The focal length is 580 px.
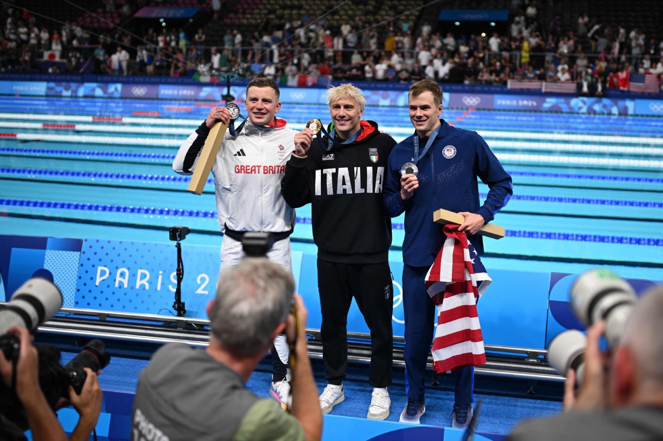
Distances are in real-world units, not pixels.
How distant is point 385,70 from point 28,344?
1789cm

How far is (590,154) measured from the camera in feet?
35.0

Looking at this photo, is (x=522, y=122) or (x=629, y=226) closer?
(x=629, y=226)

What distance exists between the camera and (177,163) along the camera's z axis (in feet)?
11.4

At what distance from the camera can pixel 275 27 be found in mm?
22672

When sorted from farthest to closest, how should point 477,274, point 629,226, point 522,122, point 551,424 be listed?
1. point 522,122
2. point 629,226
3. point 477,274
4. point 551,424

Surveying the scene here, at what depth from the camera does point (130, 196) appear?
820cm

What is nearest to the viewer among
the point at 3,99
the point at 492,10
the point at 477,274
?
the point at 477,274

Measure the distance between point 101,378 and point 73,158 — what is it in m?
7.33

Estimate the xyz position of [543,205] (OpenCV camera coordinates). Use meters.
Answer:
(2.89, -0.21, 7.92)

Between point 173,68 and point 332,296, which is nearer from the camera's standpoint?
point 332,296

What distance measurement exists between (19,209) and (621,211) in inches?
311

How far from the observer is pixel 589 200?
8.06 m

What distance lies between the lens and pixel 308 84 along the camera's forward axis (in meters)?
17.9

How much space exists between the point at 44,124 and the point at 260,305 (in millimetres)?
13166

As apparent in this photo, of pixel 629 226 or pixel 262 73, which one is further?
pixel 262 73

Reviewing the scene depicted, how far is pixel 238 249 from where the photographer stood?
3.38m

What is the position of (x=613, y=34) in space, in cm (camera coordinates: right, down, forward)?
(966, -639, 1994)

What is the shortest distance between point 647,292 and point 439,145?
7.45 feet

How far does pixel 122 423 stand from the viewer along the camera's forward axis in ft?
8.87

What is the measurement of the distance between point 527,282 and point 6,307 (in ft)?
10.2

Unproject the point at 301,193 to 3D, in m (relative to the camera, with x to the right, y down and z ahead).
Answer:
(-0.17, -0.15, 3.27)

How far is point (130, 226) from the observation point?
700 cm
